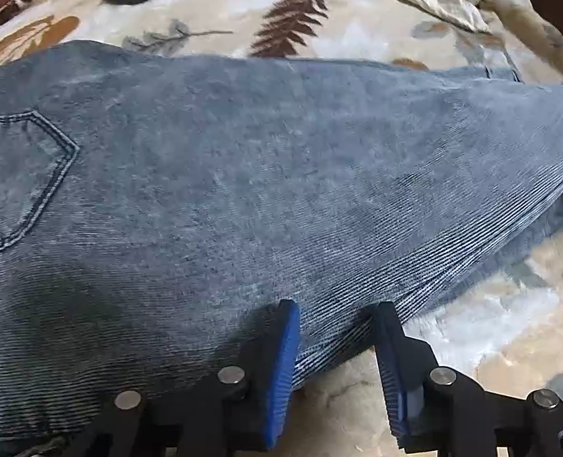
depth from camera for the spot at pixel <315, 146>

17.1 cm

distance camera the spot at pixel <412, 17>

30.9 cm

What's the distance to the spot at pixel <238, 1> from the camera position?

27.5 cm

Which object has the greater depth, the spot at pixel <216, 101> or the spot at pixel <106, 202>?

The spot at pixel <216, 101>

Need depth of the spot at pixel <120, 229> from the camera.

14.2 cm

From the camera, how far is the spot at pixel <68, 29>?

24.0 cm

